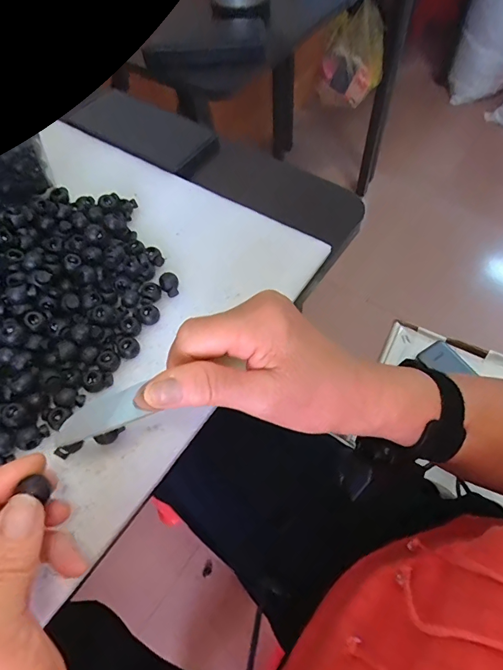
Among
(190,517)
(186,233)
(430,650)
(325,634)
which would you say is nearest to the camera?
(430,650)

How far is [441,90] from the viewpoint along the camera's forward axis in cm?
163.1

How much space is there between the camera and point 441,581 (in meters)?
0.231

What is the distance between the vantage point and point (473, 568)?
22.1cm

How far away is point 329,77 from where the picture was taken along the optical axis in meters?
1.054

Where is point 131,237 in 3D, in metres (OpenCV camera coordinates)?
(-0.102, -0.083, 0.357)

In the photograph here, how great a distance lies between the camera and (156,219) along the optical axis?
0.378 metres

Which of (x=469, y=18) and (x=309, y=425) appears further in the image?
(x=469, y=18)

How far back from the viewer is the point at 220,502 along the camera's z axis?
0.427 metres

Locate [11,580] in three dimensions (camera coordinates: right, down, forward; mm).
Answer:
(-100, 102, 181)

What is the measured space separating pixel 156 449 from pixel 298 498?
0.200 meters

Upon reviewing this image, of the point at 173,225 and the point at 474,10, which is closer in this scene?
the point at 173,225

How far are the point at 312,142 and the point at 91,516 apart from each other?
148.0 cm

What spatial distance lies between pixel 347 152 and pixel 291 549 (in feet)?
4.134

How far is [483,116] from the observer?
151.0cm

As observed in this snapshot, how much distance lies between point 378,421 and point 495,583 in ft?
0.305

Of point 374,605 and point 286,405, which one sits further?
point 374,605

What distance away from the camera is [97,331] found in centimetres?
30.1

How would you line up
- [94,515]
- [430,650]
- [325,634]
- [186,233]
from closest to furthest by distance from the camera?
[430,650] → [94,515] → [325,634] → [186,233]

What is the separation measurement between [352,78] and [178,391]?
1.089 m

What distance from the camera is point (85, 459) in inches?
10.94

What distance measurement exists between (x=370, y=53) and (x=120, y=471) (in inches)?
43.61

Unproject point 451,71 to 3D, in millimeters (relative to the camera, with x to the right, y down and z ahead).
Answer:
(747, -982, 1511)
